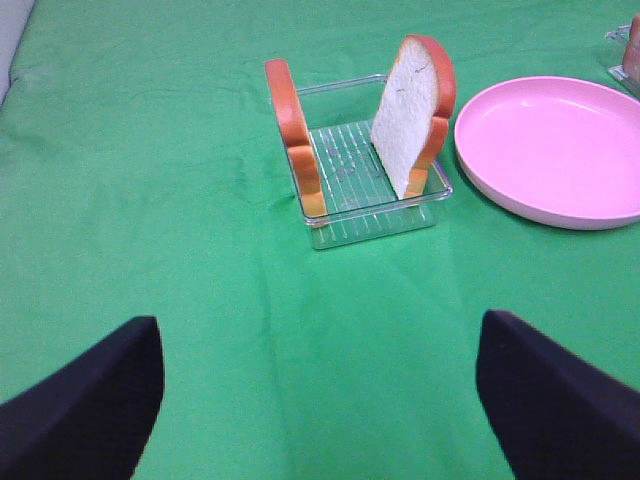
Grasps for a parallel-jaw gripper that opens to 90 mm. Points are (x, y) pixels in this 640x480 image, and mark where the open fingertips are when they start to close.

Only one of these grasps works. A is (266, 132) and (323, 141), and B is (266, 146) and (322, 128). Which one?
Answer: B

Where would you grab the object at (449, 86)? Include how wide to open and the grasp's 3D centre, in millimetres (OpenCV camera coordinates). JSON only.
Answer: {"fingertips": [[262, 116], [311, 115]], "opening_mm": 41, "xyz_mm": [-26, -85, 410]}

